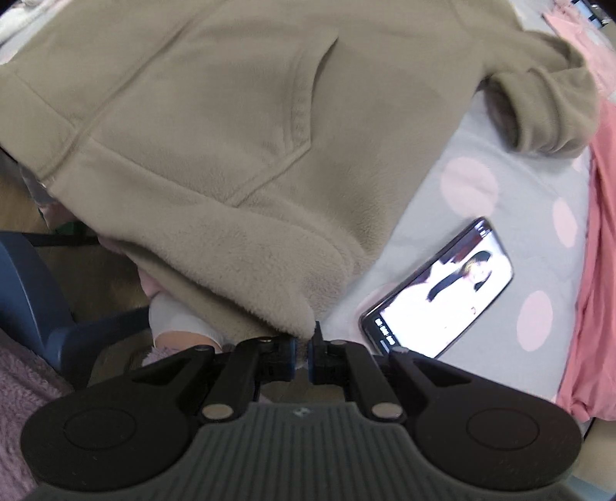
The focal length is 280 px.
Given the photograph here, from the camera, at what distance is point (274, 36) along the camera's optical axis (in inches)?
8.25

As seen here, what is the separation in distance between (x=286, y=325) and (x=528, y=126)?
1.048ft

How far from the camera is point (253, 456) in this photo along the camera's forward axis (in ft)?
0.139

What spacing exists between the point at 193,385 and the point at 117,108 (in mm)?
242

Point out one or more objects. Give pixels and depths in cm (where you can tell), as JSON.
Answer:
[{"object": "sheet", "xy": [481, 216], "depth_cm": 24.3}, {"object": "lit phone", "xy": [439, 289], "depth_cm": 22.8}, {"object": "pink cloth", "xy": [601, 251]}]

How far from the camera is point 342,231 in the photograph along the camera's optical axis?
0.681ft

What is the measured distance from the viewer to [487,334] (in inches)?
9.53

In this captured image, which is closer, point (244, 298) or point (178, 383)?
point (178, 383)

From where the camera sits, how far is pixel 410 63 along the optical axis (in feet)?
0.731

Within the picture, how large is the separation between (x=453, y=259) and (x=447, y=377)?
0.185 m

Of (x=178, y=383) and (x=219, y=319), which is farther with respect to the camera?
(x=219, y=319)

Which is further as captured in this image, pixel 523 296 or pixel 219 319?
pixel 523 296

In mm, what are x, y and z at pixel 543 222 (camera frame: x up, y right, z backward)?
(42, 289, -267)

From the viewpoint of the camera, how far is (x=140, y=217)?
168 mm

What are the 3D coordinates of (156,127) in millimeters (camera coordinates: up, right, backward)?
(102, -120, -189)

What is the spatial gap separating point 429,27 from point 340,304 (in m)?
0.314

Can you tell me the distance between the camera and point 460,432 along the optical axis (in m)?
0.045

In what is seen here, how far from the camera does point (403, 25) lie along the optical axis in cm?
22.4
